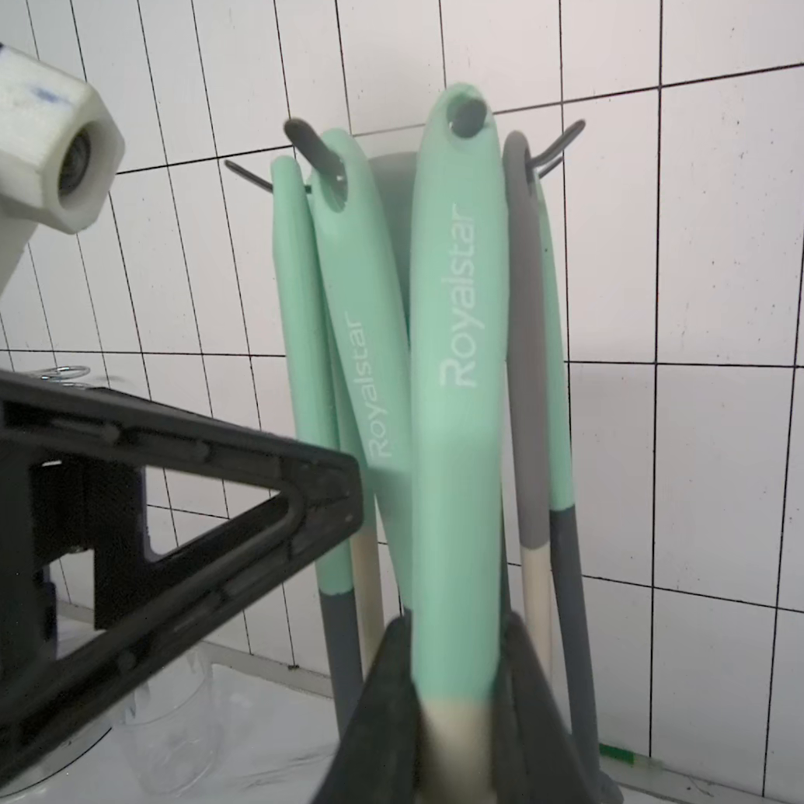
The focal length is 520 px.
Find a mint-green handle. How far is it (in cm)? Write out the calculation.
Position in the image: (459, 221)
Edges: (412, 392), (502, 392)
Span in pixels = 502 - 412 = 90 px
Physical span ≈ 1.4 cm
Distance from the camera = focal length · physical span / span in pixels = 520 · 1.4 / 90 = 8.1 cm
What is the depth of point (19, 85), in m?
0.117
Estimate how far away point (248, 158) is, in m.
0.432
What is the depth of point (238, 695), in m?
0.492
